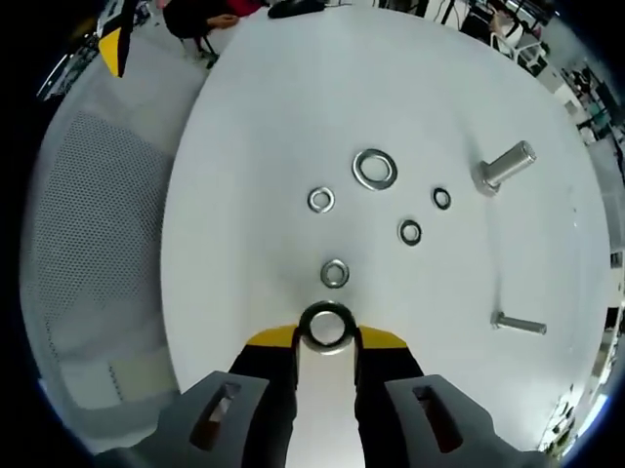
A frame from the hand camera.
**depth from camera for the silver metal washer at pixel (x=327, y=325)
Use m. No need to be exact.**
Roughly 0.13 meters

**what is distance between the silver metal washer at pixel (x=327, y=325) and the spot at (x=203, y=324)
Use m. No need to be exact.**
Roughly 0.09 meters

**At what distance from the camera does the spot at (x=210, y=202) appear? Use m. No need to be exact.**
Roughly 0.15 meters

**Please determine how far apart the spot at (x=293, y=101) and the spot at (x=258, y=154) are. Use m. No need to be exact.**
Roughly 0.06 meters

